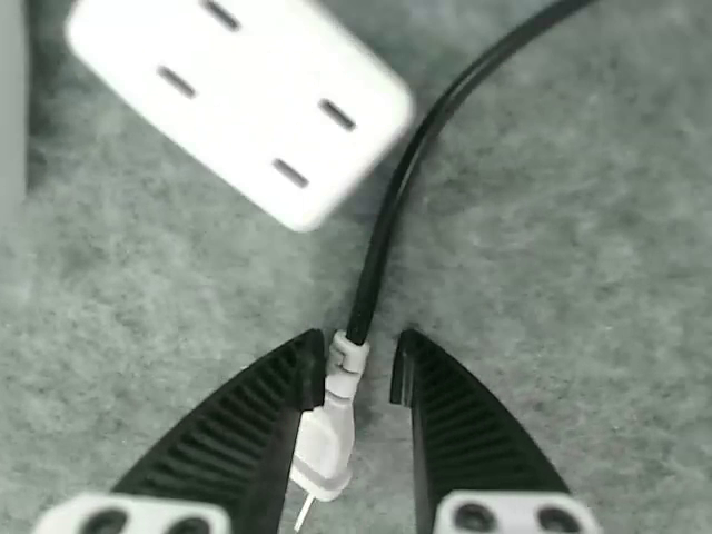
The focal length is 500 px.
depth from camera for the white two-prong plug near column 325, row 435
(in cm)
13 cm, roughly.

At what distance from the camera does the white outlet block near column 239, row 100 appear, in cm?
The white outlet block near column 239, row 100 sits about 8 cm away.

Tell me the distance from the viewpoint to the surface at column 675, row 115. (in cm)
Maybe 10 cm.

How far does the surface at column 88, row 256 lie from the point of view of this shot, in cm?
Looks like 11 cm.

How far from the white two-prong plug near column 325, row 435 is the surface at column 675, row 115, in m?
Roughly 0.10 m.

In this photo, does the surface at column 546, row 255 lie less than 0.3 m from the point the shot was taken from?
yes

